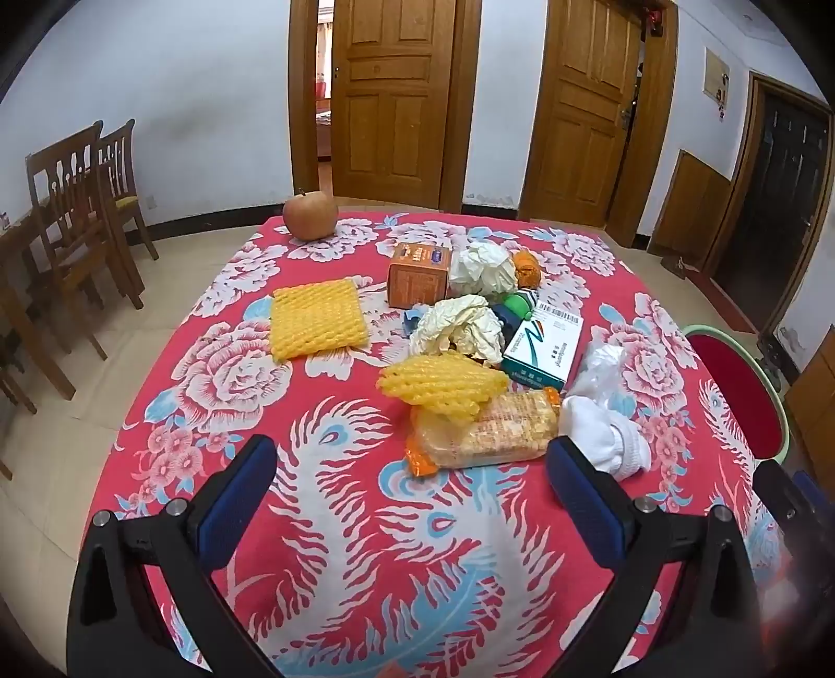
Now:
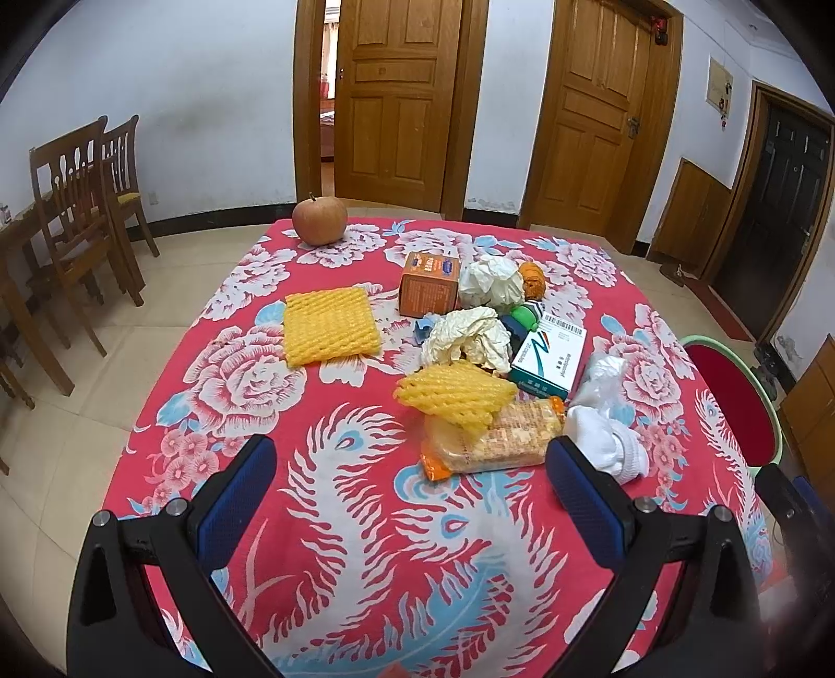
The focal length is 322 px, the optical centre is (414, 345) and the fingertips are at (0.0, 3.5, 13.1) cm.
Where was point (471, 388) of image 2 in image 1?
[456, 377]
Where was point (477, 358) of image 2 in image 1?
[467, 348]
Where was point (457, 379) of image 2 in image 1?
[442, 367]
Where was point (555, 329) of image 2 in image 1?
[550, 318]
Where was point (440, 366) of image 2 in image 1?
[428, 356]
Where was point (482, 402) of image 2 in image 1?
[467, 390]
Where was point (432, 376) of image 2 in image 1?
[416, 365]
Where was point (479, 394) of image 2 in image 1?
[465, 382]
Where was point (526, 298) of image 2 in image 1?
[520, 286]
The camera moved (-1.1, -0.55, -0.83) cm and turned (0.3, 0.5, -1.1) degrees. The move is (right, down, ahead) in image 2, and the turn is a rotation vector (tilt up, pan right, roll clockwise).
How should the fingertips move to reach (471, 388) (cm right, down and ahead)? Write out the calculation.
Match in image 1: (456, 377)
Lens distortion: small
Without the rotation = (456, 377) rotated by (-0.3, -0.5, 1.1) degrees = (453, 379)
Disparity in x = 453 - 471 = -18 px
Pixels from centre = 453 - 414 = 39 px
Depth = (focal length × move right - pixels from centre × move ahead) / disparity = (322 × (-1.1) - 39 × (-0.83)) / (-18) = (-354.2 - (-32.37)) / (-18) = -321.83 / (-18) = 17.9 cm
Right of the camera = (x - centre x) × depth / focal length = (471 - 414) × 17.9 / 322 = 3.2 cm
Down from the camera = (y - centre y) × depth / focal length = (388 - 345) × 17.9 / 322 = 2.4 cm
From the fingertips = (right, down, depth) - fingertips = (3.2, 2.4, 17.9) - (0.0, 3.5, 13.1) = (3.2, -1.1, 4.8) cm
Between the fingers? no
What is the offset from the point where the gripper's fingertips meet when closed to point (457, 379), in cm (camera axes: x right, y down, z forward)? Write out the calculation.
Match in image 1: (442, 367)
Lens distortion: small
Without the rotation = (442, 367) rotated by (-0.3, -0.5, 1.1) degrees = (439, 369)
Disparity in x = 439 - 457 = -18 px
Pixels from centre = 439 - 414 = 25 px
Depth = (focal length × move right - pixels from centre × move ahead) / disparity = (322 × (-1.1) - 25 × (-0.83)) / (-18) = (-354.2 - (-20.75)) / (-18) = -333.45 / (-18) = 18.5 cm
Right of the camera = (x - centre x) × depth / focal length = (457 - 414) × 18.5 / 322 = 2.5 cm
Down from the camera = (y - centre y) × depth / focal length = (379 - 345) × 18.5 / 322 = 2.0 cm
From the fingertips = (right, down, depth) - fingertips = (2.5, 2.0, 18.5) - (0.0, 3.5, 13.1) = (2.5, -1.5, 5.4) cm
Between the fingers? no
